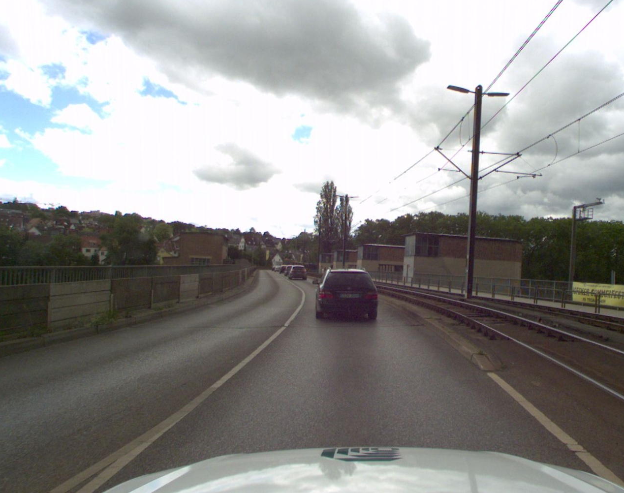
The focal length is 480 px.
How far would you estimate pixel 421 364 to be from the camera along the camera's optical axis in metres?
7.37

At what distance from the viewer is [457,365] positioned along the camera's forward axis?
7.13 meters

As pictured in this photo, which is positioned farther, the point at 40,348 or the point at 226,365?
the point at 40,348

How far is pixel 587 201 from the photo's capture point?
5071 cm

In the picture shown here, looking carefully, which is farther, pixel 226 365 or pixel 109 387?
pixel 226 365

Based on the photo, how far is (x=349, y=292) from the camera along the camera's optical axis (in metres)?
12.6

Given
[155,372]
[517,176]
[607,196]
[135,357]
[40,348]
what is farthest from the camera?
[607,196]

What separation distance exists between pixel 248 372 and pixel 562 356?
4847 mm

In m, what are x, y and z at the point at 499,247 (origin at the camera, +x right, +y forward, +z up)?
(21.27, 52.30, -0.11)

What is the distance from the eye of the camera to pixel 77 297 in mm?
10862

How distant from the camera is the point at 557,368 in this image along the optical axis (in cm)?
639

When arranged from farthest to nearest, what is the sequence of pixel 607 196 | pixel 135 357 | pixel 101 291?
pixel 607 196, pixel 101 291, pixel 135 357

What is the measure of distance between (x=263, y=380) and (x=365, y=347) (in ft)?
9.73

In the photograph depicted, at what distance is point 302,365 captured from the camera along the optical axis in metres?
7.30

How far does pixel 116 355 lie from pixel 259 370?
268 centimetres

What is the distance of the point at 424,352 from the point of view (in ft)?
27.5

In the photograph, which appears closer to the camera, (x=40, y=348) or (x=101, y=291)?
(x=40, y=348)

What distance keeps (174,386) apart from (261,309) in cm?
957

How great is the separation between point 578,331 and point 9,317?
11675mm

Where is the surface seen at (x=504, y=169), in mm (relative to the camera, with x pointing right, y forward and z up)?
(8723, 20918, 3407)

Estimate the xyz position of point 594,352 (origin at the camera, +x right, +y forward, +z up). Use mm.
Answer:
(4721, 7494, -1749)

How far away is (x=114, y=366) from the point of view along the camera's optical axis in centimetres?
741

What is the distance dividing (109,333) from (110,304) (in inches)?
67.8
